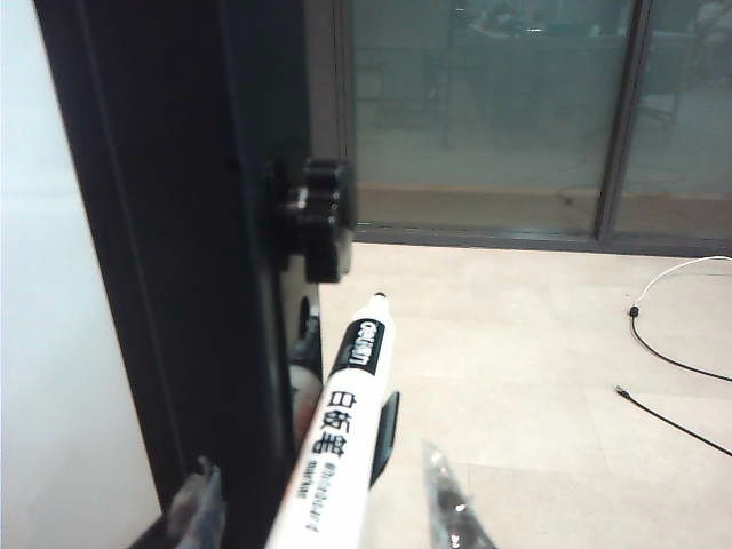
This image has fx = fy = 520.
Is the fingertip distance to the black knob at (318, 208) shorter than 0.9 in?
no
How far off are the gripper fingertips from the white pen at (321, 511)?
The straight-line distance between the gripper tips and the white pen at (321, 511) is 0.6 cm.
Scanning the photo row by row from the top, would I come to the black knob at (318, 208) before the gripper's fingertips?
Yes.
